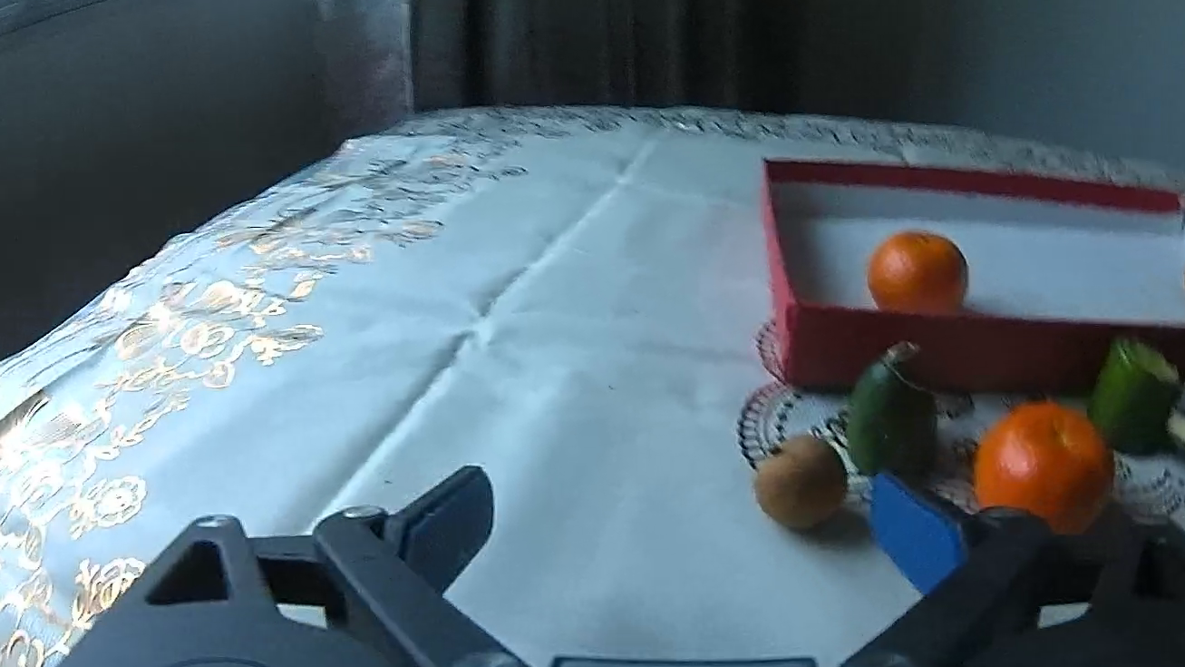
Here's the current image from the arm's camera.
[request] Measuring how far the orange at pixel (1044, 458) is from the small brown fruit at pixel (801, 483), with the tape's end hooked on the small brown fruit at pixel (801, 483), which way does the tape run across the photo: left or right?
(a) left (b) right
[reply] b
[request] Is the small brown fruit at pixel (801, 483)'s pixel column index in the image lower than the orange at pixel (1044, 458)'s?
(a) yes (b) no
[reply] a
